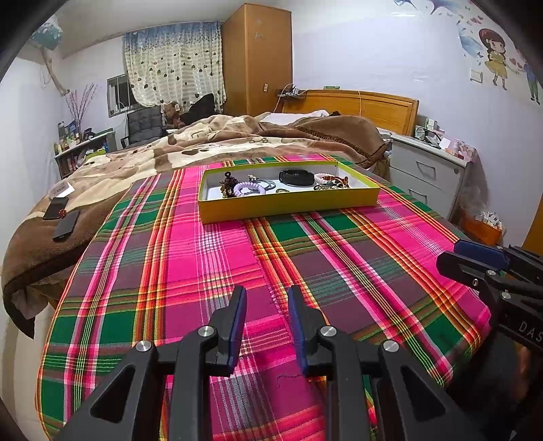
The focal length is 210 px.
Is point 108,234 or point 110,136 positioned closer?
point 108,234

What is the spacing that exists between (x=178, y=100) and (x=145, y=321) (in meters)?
2.80

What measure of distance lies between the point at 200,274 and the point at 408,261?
0.763ft

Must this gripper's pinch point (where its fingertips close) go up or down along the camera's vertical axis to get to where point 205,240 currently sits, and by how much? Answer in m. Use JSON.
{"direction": "up", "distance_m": 0.030}

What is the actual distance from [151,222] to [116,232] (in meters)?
0.06

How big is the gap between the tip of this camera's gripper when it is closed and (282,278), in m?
0.06

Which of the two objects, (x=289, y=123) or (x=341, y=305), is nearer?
(x=341, y=305)

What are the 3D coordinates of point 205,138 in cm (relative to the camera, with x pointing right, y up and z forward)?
(-37.6, 58.4, 109.3)

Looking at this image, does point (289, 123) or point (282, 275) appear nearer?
point (282, 275)

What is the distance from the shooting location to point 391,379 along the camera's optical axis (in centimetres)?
4.5

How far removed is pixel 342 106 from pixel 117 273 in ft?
5.83

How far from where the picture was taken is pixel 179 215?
294 mm

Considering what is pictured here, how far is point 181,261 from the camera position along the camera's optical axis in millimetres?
213

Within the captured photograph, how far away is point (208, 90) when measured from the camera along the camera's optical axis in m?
2.13

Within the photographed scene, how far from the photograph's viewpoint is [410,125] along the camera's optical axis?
0.94m

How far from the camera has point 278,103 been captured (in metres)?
1.90

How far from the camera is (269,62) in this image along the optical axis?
1624mm

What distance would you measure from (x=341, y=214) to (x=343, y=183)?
0.11 meters

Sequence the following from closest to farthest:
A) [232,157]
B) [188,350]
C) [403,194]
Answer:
[188,350], [403,194], [232,157]

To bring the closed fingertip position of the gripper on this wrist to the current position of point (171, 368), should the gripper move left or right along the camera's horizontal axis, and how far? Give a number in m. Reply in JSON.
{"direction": "left", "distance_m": 0.036}

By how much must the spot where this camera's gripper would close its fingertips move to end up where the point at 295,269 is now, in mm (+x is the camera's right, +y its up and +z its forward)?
(26, 3, 72)

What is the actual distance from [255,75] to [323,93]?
0.74 metres

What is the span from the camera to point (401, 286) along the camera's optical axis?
0.576 ft

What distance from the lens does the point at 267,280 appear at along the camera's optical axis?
191 millimetres

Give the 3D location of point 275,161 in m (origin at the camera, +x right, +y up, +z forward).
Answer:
(0.016, 0.199, 0.522)

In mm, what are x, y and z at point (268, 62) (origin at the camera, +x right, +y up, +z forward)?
(-2, 1830, 1619)

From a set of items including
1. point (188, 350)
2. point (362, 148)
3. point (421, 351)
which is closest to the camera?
point (188, 350)
